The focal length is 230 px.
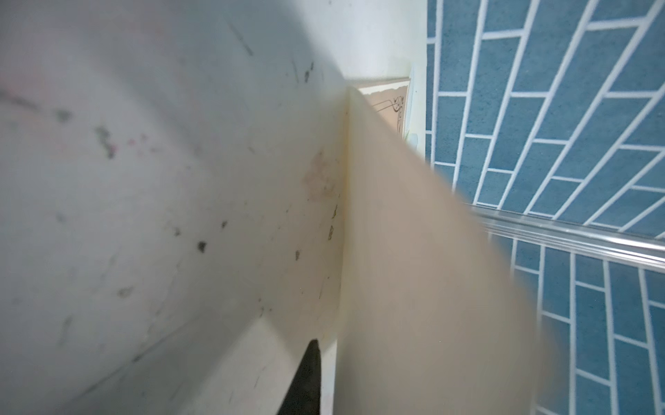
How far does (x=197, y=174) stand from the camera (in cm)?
6.6

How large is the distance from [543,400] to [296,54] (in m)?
0.476

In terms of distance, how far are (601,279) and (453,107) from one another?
1.133 feet

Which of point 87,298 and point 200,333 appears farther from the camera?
point 200,333

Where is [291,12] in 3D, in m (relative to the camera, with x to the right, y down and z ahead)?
(-0.017, -0.069, 0.084)

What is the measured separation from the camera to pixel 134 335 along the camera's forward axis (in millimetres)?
61

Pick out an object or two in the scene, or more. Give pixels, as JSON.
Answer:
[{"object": "letter", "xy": [414, 251]}]

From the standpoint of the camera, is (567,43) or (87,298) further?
(567,43)

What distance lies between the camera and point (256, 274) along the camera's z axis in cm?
9.5

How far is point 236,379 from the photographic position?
0.097m

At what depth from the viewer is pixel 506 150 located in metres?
0.334

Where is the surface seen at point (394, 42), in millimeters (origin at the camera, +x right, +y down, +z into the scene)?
(42, -121, 173)

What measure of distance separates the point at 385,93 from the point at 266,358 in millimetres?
178

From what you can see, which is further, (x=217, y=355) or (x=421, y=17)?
(x=421, y=17)

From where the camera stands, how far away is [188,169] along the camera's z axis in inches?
2.52

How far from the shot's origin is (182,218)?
0.065 meters

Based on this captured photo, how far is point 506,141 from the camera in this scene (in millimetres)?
323

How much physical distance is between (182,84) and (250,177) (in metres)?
0.031
